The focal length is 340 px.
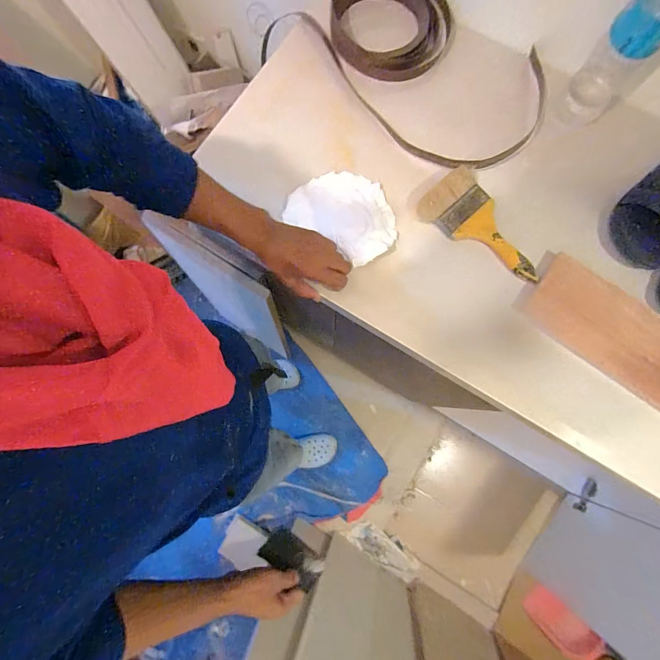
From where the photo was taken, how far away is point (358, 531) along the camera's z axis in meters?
1.306

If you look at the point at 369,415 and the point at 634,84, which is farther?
the point at 369,415

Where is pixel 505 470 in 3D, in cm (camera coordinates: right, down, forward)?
(69.1, 55.1, 134.4)

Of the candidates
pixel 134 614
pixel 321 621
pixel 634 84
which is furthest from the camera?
pixel 321 621

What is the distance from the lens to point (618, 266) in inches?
23.21

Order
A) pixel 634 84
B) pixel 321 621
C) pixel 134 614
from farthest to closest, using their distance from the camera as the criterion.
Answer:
pixel 321 621 → pixel 634 84 → pixel 134 614

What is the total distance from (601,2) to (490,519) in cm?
151.0

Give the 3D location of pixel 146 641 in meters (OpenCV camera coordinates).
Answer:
(-0.225, 0.383, 0.419)

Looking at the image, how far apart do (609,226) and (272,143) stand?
2.025ft

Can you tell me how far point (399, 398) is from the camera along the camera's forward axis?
4.427 ft

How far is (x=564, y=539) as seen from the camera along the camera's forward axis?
113.6cm

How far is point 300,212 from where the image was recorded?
1.903 feet

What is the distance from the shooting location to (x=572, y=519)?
1177 mm

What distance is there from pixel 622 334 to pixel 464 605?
48.20 inches

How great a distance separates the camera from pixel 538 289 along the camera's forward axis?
55.2 centimetres

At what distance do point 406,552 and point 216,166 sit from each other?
142.1 cm

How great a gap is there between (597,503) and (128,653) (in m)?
1.389

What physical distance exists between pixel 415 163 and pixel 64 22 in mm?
952

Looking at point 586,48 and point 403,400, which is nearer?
point 586,48

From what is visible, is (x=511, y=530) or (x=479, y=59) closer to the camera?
(x=479, y=59)

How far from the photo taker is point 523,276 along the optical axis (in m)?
0.558

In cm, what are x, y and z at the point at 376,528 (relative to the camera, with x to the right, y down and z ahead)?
(17.8, 76.7, 132.1)

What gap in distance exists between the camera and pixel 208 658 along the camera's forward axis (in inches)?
48.76
